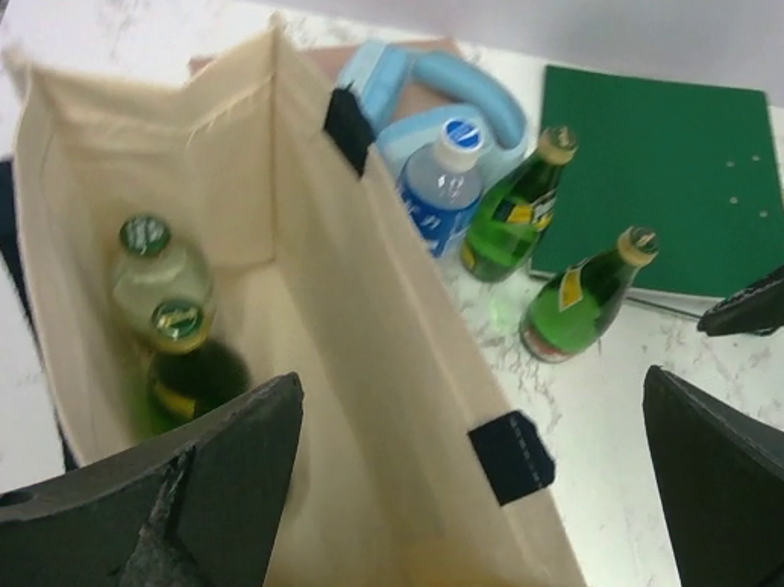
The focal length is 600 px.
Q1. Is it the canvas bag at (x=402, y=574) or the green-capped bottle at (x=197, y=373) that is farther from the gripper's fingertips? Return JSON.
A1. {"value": "canvas bag"}

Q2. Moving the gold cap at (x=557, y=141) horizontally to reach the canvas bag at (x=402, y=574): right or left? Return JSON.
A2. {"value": "left"}

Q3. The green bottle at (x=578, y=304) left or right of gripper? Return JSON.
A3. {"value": "right"}

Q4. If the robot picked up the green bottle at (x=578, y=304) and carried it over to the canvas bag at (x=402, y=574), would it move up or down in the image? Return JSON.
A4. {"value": "down"}

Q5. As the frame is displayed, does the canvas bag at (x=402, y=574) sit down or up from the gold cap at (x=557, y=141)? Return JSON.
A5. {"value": "down"}

